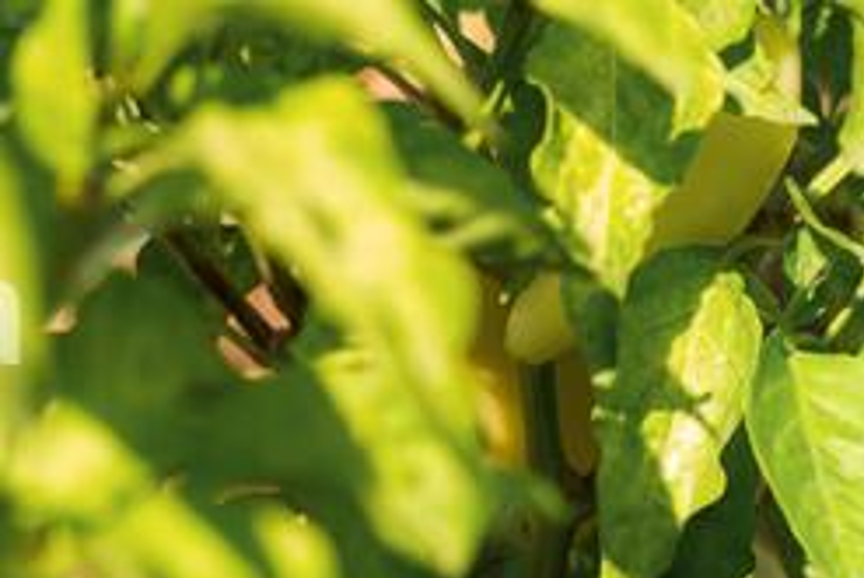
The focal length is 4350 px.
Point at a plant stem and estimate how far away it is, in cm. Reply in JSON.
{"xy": [225, 292], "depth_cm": 112.6}
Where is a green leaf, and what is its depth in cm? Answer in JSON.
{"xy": [362, 296], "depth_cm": 82.5}
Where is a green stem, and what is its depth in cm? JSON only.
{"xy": [550, 471], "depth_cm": 118.1}
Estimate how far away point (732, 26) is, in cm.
106.8
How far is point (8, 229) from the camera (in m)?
0.828
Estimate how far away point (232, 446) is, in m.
0.840
